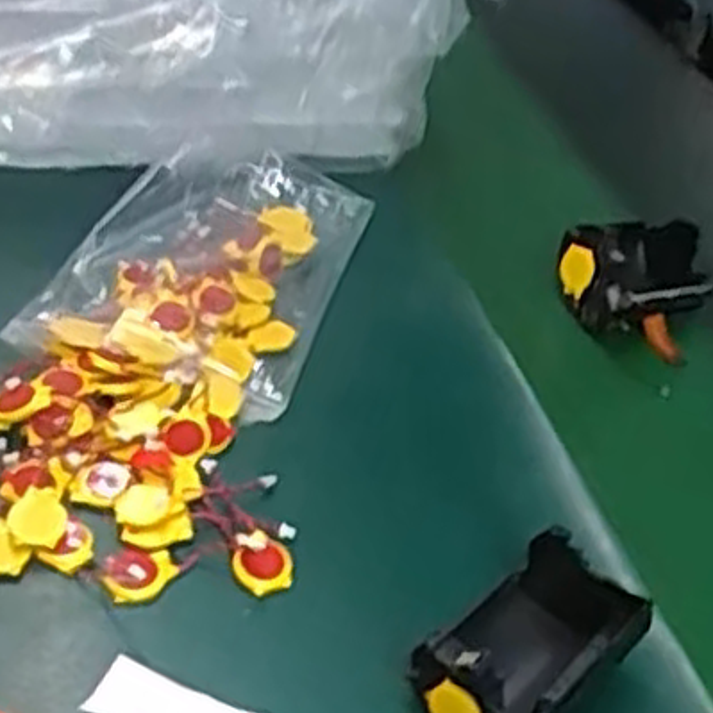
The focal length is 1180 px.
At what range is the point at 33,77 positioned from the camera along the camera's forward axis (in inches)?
21.88

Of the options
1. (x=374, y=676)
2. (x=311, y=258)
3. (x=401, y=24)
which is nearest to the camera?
(x=374, y=676)

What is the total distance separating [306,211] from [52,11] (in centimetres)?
15.0

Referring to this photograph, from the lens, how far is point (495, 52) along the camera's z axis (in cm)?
83.7

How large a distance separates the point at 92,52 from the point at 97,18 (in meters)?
0.02

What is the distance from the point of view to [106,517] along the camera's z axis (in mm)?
418

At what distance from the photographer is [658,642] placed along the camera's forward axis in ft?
1.26

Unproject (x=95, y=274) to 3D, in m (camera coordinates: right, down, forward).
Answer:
(-0.114, -0.036, 0.514)

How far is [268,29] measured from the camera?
0.57 meters

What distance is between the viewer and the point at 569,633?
0.40 meters

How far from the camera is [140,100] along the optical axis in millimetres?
604

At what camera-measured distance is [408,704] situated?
1.227 feet

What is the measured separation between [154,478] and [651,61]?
0.63m

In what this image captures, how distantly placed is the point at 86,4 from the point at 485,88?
314mm

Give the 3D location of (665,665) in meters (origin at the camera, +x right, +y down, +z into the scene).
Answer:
(0.099, 0.099, 0.377)

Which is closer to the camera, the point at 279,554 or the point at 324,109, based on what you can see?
the point at 279,554

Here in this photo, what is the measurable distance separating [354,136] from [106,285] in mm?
197

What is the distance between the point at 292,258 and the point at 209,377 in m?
0.10

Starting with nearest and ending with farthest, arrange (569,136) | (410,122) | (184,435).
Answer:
(184,435), (410,122), (569,136)

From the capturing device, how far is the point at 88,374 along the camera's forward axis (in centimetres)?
46.1

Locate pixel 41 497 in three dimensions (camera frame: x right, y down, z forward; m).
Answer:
(-0.110, 0.050, 0.412)

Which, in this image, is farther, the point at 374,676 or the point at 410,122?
the point at 410,122

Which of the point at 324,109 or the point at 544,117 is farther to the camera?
the point at 544,117
